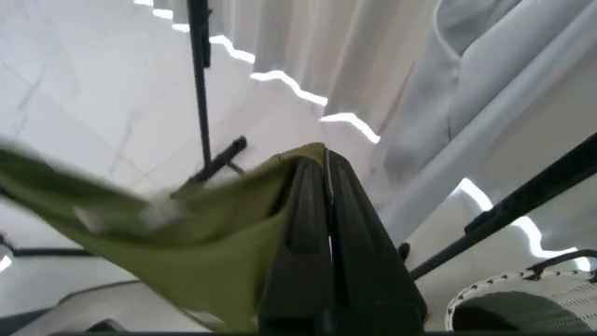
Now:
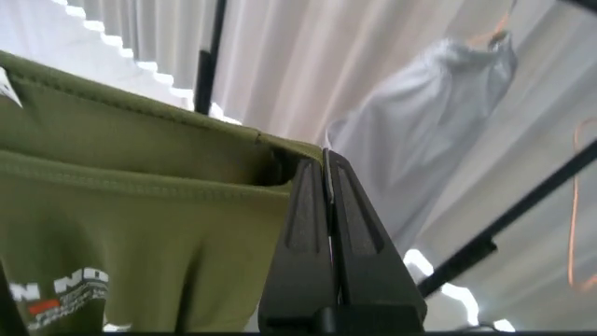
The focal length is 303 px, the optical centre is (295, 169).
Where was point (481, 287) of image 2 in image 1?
[547, 214]
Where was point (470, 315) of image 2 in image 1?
[532, 242]
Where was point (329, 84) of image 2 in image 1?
out of view
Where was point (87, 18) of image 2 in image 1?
out of view
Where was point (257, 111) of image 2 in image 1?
[271, 37]
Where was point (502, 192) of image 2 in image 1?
[584, 97]
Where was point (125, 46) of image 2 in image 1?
out of view
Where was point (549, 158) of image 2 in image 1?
out of view
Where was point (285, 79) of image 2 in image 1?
out of view
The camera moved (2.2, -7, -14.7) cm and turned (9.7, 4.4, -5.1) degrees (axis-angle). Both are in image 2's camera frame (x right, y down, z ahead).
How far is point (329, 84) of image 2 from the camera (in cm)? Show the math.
Match in image 1: out of view, so can't triangulate
Depth by eye ≈ 128.0 cm
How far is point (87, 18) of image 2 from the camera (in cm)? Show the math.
Match in image 1: out of view, so can't triangulate
Depth by eye ≈ 203.0 cm
